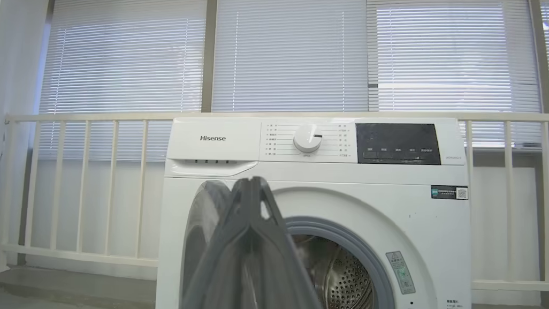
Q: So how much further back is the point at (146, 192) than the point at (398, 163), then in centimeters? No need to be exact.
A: 71 centimetres.
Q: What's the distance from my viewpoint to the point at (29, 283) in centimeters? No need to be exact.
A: 109 centimetres.
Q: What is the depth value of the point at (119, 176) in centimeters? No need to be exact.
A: 124 centimetres.
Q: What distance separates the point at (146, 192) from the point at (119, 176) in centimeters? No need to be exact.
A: 19 centimetres.
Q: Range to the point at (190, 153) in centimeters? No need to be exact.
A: 51 centimetres.
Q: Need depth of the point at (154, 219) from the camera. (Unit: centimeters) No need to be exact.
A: 119 centimetres.
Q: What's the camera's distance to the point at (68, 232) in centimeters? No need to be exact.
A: 122 centimetres.
